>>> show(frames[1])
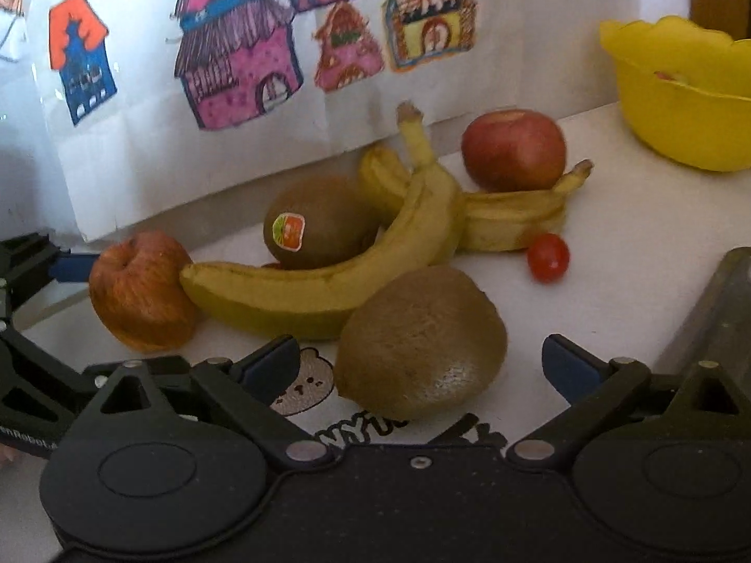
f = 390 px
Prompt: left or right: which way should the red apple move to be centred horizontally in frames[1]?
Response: left

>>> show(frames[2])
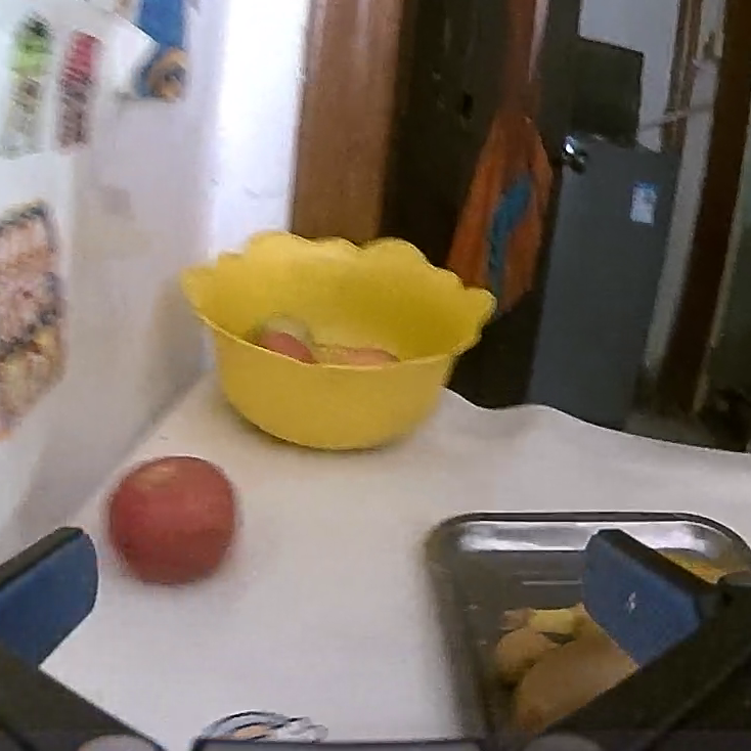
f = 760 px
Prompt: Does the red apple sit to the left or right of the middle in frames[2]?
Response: left

